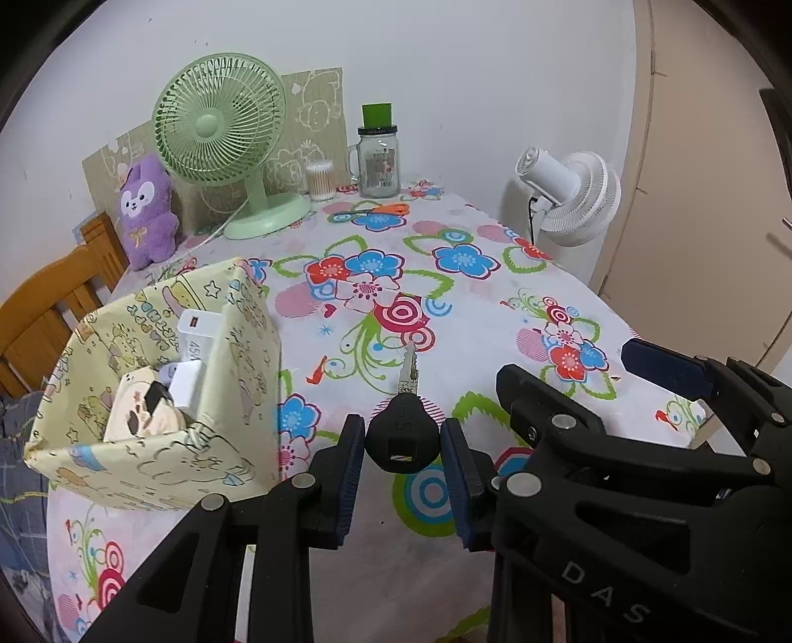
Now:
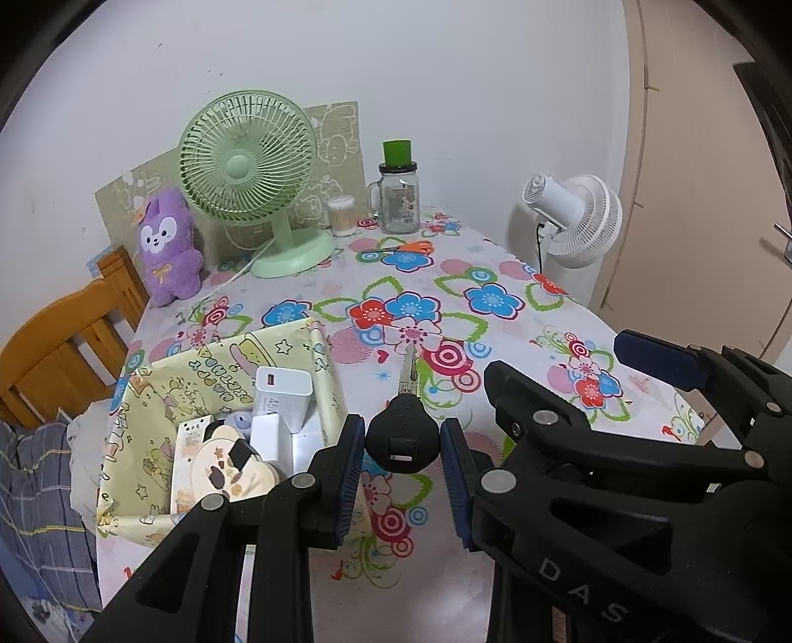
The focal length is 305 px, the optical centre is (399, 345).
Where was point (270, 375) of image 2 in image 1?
[194, 317]
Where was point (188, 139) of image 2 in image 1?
[164, 103]
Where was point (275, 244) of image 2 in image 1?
[248, 206]
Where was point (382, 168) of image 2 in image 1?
[361, 131]
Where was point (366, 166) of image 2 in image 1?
[348, 131]
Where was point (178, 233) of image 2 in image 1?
[156, 197]
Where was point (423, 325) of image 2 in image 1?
[381, 280]
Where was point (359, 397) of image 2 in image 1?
[297, 352]
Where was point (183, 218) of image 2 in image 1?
[161, 183]
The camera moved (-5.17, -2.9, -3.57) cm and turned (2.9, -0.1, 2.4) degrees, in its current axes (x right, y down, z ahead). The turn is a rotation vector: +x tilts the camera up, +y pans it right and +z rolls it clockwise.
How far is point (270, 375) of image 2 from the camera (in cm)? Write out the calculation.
Match in image 1: (194, 317)
Lens distortion: too large to triangulate
Depth: about 23.1 cm
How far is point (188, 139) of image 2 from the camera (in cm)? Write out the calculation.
Match in image 1: (164, 103)
Lens distortion: too large to triangulate
Depth: about 27.3 cm
